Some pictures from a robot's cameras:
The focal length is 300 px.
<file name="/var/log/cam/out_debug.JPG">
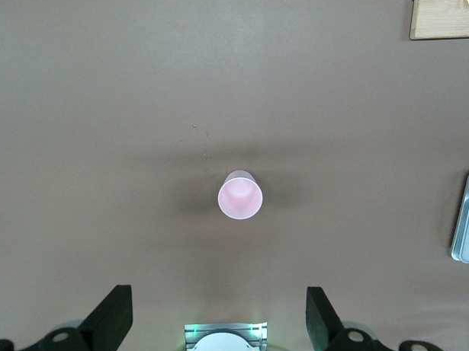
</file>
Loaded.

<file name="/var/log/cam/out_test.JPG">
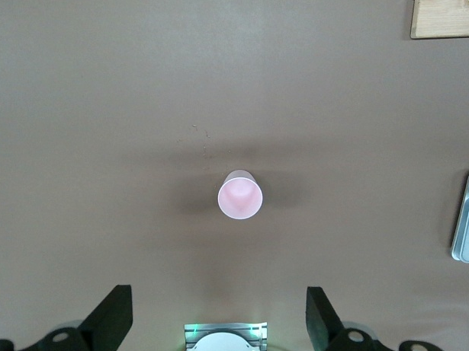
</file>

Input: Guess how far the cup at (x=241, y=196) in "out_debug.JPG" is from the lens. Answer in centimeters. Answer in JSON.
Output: {"estimate_cm": 55.1}
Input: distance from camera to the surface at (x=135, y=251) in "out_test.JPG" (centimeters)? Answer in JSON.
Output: {"estimate_cm": 62.8}
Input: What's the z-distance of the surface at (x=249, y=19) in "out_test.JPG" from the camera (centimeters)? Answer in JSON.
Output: {"estimate_cm": 49.0}
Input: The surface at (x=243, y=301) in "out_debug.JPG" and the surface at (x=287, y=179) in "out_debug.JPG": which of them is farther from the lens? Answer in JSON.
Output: {"estimate": "surface at (x=243, y=301) in \"out_debug.JPG\""}
